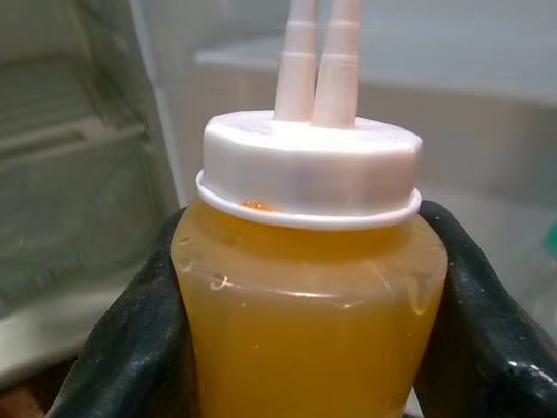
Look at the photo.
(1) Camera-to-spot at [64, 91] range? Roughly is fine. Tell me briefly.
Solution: Maybe 21 inches.
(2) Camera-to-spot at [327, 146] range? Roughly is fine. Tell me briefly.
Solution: Maybe 2 inches.
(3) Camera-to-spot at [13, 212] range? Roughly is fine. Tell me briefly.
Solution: Maybe 20 inches.
